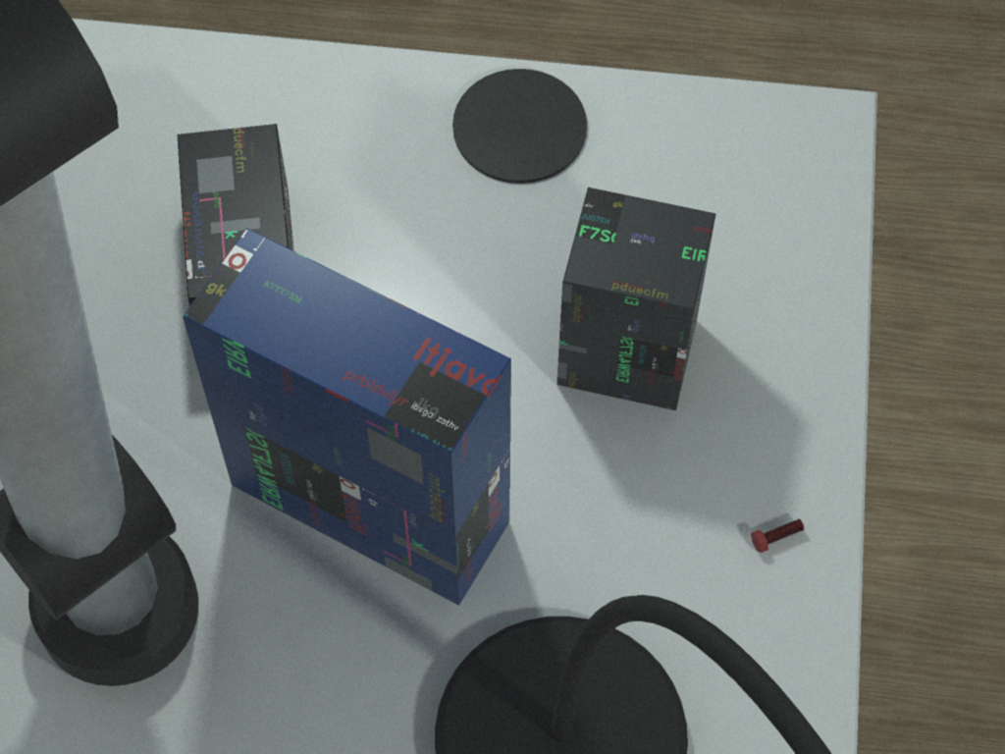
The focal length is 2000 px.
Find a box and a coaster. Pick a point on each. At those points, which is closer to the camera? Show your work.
Box: pixel (632, 297), depth ~ 114.5 cm
Coaster: pixel (519, 126), depth ~ 135.0 cm
Comparison: 114.5 < 135.0
Closer: box
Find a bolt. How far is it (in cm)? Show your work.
Position in the image: (775, 534)
Edges: (752, 544), (803, 524)
Size in the image = sqrt((803 - 752)**2 + (544 - 524)**2) = 55 px
Real size ~ 3.4 cm
Distance = focal length * real size / size in the image = 2000 * 3.4 / 55 = 123.6 cm
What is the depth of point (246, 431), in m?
1.136
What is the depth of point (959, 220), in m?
2.195
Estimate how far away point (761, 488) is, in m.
1.232
